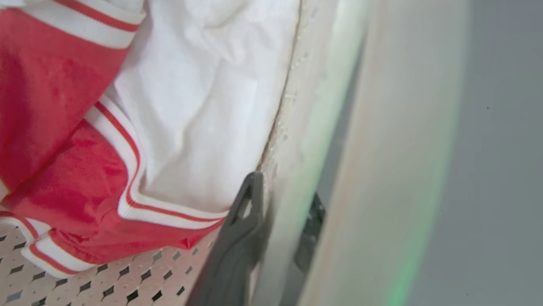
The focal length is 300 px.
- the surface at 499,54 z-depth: 38.1 cm
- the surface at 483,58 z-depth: 38.1 cm
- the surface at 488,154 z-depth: 38.0 cm
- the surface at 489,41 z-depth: 38.1 cm
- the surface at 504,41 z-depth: 38.0 cm
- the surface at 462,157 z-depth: 37.9 cm
